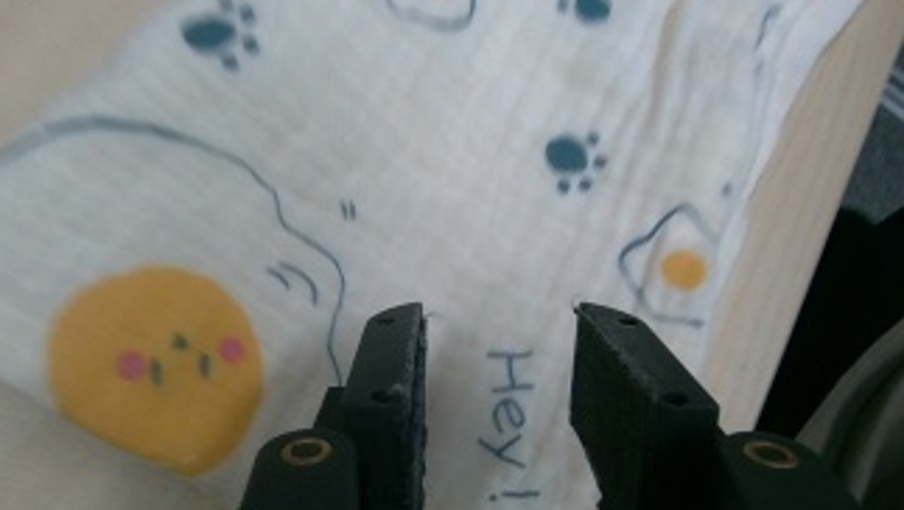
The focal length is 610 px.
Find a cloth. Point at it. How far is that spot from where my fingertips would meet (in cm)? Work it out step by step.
Where the fingertips would meet: at (499, 357), depth ≈ 11.4 cm
Cloth: at (342, 149), depth ≈ 14.3 cm
Ahead = object depth − fingertip depth = 14.3 − 11.4 = 2.9 cm
Right of the fingertips ≈ -3.4 cm
Down from the fingertips ≈ -4.7 cm
Distance = √(ahead² + right² + down²) = √(2.9² + (-3.4)² + (-4.7)²) = 6.5 cm
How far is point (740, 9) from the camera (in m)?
0.181
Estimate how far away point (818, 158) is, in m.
0.175
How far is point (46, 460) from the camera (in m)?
0.115
